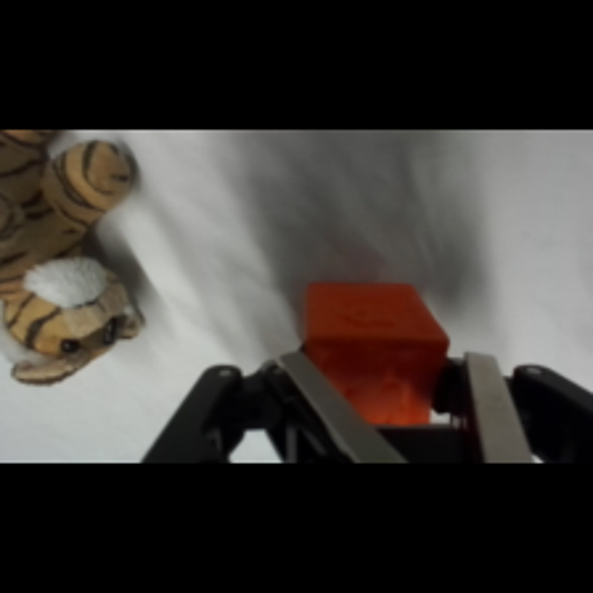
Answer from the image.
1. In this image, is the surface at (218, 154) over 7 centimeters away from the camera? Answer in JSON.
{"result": true}
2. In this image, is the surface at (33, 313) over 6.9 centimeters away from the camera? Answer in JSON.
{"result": true}
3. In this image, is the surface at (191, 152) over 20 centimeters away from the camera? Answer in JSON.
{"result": false}
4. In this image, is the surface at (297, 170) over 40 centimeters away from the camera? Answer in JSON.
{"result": false}
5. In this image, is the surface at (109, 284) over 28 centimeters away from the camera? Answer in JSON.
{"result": false}
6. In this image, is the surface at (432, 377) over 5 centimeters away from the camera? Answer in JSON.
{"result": true}
